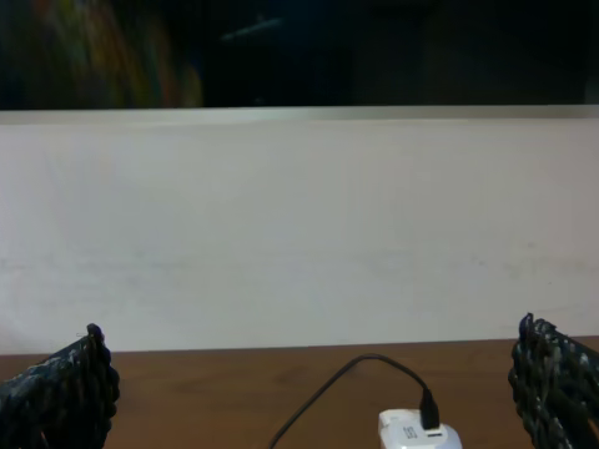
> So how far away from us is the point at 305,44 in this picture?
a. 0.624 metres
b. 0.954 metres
a
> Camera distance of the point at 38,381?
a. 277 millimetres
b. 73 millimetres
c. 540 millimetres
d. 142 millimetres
b
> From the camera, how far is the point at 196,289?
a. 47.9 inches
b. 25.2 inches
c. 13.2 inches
b
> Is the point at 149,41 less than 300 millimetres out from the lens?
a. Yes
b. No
b
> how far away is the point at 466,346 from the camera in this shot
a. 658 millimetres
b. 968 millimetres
a
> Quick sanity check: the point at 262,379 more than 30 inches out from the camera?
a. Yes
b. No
b
